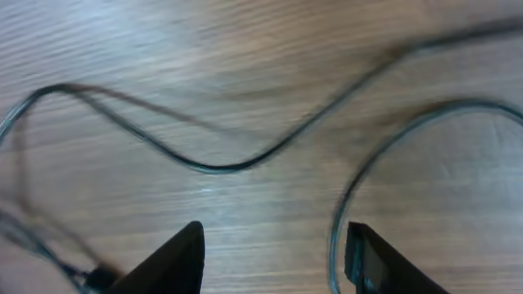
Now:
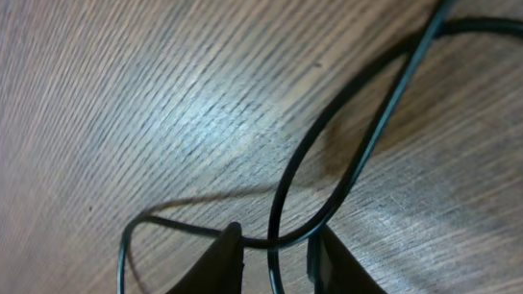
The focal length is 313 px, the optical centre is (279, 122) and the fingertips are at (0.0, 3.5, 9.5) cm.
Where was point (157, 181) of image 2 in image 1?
[91, 53]
